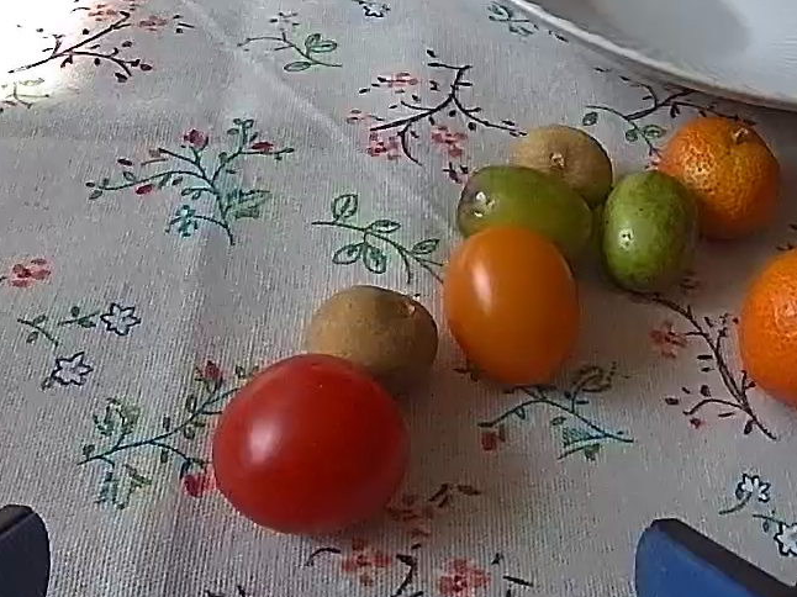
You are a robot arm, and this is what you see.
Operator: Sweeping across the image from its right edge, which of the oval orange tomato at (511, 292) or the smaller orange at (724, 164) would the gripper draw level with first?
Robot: the smaller orange
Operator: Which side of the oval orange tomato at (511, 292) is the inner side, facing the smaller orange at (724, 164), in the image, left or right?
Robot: right
